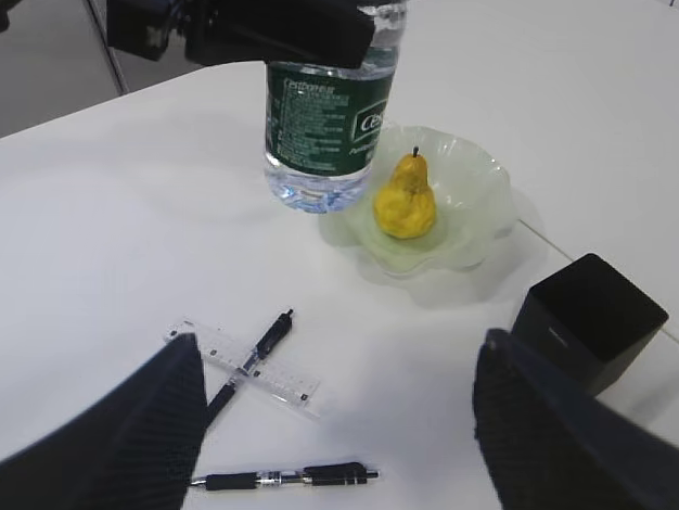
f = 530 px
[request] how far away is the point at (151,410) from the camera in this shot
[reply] Roughly 9.0cm.
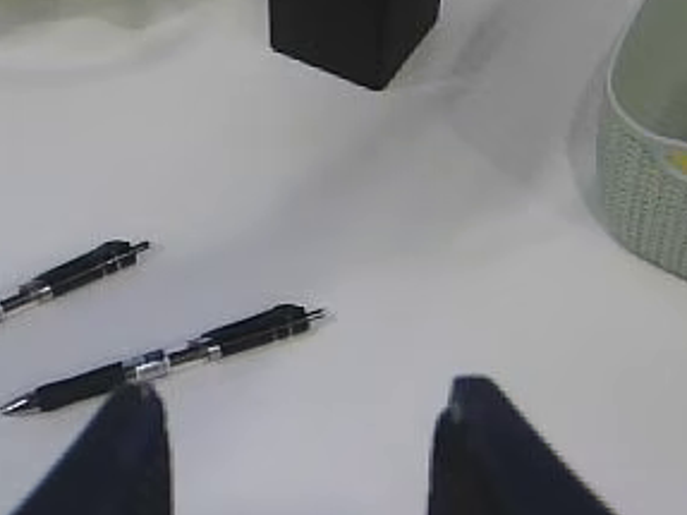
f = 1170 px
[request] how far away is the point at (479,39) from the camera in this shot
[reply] Roughly 66.8cm.
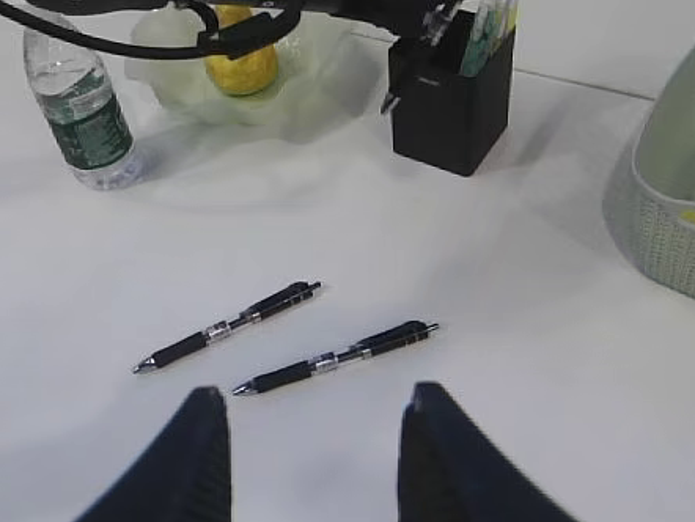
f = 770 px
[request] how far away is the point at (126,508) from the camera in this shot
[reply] Roughly 8.2cm.
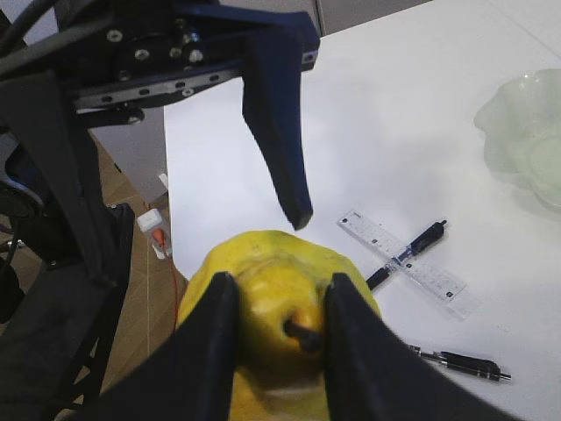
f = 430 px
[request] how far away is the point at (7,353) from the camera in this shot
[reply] Roughly 51.1cm.
